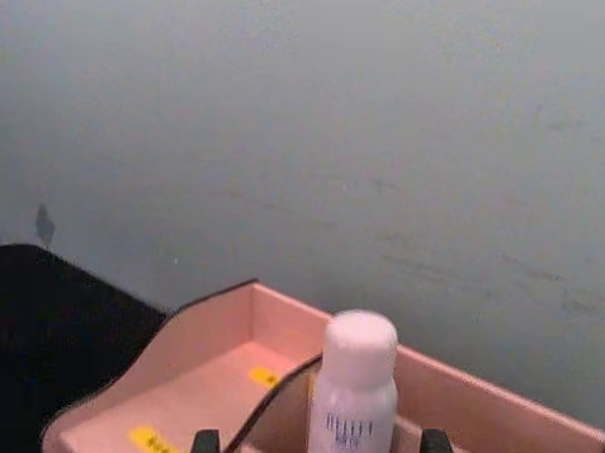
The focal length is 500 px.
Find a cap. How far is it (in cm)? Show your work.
Pixel: (360, 340)
Endpoints: (356, 386), (364, 311)
Span in pixels = √((364 − 356)² + (386 − 311)²) = 75 px
Real span ≈ 3.8 cm
Depth = focal length × real span / span in pixels = 500 × 3.8 / 75 = 25.3 cm
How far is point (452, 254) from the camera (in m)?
0.379
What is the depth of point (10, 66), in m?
0.727
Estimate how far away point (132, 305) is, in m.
0.669
